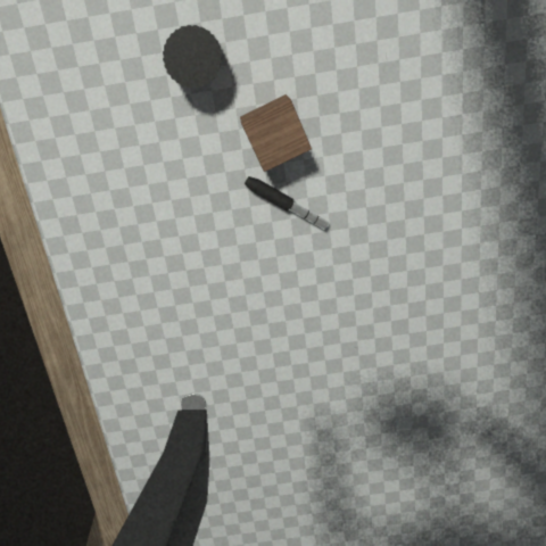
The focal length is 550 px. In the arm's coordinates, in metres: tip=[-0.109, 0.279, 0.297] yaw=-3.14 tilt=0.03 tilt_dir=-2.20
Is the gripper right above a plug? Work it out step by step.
Plug: at (283, 200)
Where the gripper would land: (295, 199)
Error right in the picture ≈ -0.009 m
Error up in the picture ≈ 0.002 m
Picture right, in the arm's axes = (cos(yaw), sin(yaw)) = (cos(-3.14), sin(-3.14)) = (-1.000, -0.002)
Picture up, in the arm's axes = (-sin(yaw), cos(yaw)) = (0.002, -1.000)
Move = error right × picture right + error up × picture up = -0.009 × (-1.000, -0.002) + 0.002 × (0.002, -1.000) = (0.009, -0.002) m
New position = tip + move = (-0.109, 0.279) + (0.009, -0.002) = (-0.100, 0.277) m
Distance to move = √(0.009² + (-0.002)²) = 0.009 m
Lined up (within 0.02 m)? 0.009 < 0.02, so yes
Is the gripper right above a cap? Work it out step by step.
Cap: at (192, 56)
Where the gripper would land: (295, 199)
Error right in the picture ≈ -0.063 m
Error up in the picture ≈ 0.093 m
Picture right, in the arm's axes = (cos(yaw), sin(yaw)) = (cos(-3.14), sin(-3.14)) = (-1.000, -0.002)
Picture up, in the arm's axes = (-sin(yaw), cos(yaw)) = (0.002, -1.000)
Move = error right × picture right + error up × picture up = -0.063 × (-1.000, -0.002) + 0.093 × (0.002, -1.000) = (0.063, -0.093) m
New position = tip + move = (-0.109, 0.279) + (0.063, -0.093) = (-0.046, 0.186) m
Distance to move = √(0.063² + (-0.093)²) = 0.112 m
Lined up (within 0.02 m)? 0.112 ≥ 0.02, so no
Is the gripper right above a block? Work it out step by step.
Block: at (275, 132)
Where the gripper would land: (295, 199)
Error right in the picture ≈ -0.017 m
Error up in the picture ≈ 0.050 m
Picture right, in the arm's axes = (cos(yaw), sin(yaw)) = (cos(-3.14), sin(-3.14)) = (-1.000, -0.002)
Picture up, in the arm's axes = (-sin(yaw), cos(yaw)) = (0.002, -1.000)
Move = error right × picture right + error up × picture up = -0.017 × (-1.000, -0.002) + 0.050 × (0.002, -1.000) = (0.017, -0.050) m
New position = tip + move = (-0.109, 0.279) + (0.017, -0.050) = (-0.092, 0.229) m
Distance to move = √(0.017² + (-0.050)²) = 0.053 m
Lined up (within 0.02 m)? 0.053 ≥ 0.02, so no
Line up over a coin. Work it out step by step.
Coin: at (193, 402)
Where the gripper would land: (295, 199)
Error right in the picture ≈ -0.078 m
Error up in the picture ≈ -0.162 m
Picture right, in the arm's axes = (cos(yaw), sin(yaw)) = (cos(-3.14), sin(-3.14)) = (-1.000, -0.002)
Picture up, in the arm's axes = (-sin(yaw), cos(yaw)) = (0.002, -1.000)
Move = error right × picture right + error up × picture up = -0.078 × (-1.000, -0.002) + (-0.162) × (0.002, -1.000) = (0.078, 0.162) m
New position = tip + move = (-0.109, 0.279) + (0.078, 0.162) = (-0.031, 0.441) m
Distance to move = √(0.078² + 0.162²) = 0.180 m
Lined up to begin with (within 0.02 m)? 0.180 ≥ 0.02, so no
